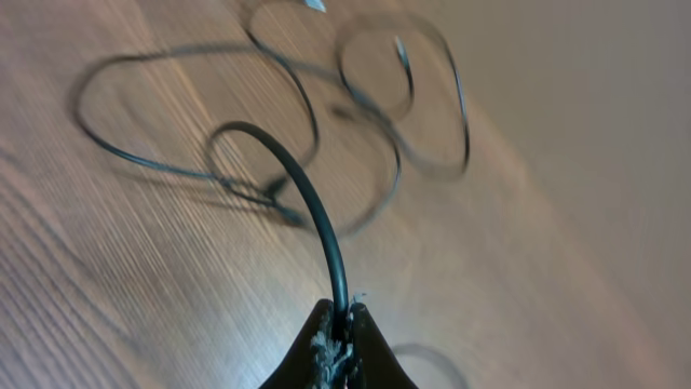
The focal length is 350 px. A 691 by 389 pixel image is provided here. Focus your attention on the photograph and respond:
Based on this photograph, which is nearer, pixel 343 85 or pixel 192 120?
pixel 192 120

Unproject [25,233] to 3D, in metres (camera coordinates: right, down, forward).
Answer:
(-0.255, 0.031, 0.275)

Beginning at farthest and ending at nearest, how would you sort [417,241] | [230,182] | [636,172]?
1. [636,172]
2. [417,241]
3. [230,182]

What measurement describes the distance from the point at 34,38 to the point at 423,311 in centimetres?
47.7

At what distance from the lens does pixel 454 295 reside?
41.2cm

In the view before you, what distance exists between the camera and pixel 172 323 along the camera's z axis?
0.293 m

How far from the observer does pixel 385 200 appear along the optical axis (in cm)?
42.2

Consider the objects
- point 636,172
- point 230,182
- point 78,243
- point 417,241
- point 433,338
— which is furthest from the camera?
point 636,172

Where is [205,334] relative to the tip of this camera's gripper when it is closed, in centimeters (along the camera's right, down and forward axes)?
(-12.0, 8.6, 20.4)

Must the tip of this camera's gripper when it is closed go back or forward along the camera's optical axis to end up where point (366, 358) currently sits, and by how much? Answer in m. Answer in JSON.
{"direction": "back", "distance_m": 0.032}

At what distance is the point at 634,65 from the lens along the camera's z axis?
1.313 ft

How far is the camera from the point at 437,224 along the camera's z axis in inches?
17.32

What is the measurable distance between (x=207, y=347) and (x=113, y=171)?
7.05 inches

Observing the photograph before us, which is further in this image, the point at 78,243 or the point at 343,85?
the point at 343,85

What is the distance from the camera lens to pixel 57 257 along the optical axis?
0.912 ft

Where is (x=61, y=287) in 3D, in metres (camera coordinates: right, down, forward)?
(-0.224, 0.073, 0.272)

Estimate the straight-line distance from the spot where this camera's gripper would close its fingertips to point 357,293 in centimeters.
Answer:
27.9

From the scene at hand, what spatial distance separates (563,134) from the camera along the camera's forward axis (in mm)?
490

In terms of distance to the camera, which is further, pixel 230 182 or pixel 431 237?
pixel 431 237

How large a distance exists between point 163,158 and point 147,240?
82 mm

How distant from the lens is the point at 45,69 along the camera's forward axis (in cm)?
32.4

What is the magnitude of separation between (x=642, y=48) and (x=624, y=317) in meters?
0.378

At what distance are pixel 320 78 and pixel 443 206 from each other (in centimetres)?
22.9

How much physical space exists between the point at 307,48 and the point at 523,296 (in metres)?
0.430

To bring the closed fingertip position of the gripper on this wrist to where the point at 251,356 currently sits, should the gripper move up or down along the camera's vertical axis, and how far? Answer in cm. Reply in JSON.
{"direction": "down", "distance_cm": 10.7}

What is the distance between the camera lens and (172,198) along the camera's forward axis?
0.328 m

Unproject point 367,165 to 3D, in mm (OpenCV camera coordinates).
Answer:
(26, -36, 430)
